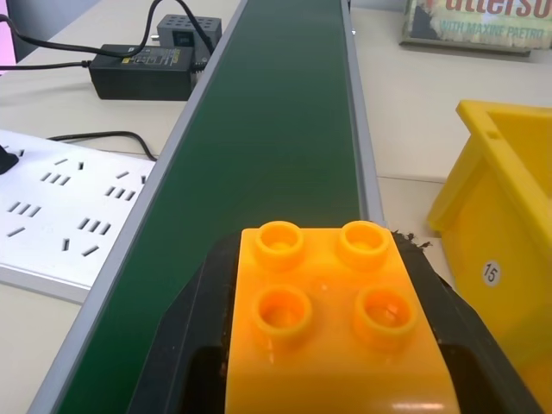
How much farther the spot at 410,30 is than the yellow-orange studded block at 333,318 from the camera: 34 cm.
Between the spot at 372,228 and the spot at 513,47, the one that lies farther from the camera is the spot at 513,47.
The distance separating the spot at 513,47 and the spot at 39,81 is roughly 53 cm.
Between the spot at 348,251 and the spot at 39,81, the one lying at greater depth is the spot at 39,81.
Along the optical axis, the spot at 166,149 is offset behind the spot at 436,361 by 9 cm.
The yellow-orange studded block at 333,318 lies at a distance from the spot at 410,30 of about 44 cm.
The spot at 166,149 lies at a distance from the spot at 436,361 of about 13 cm.
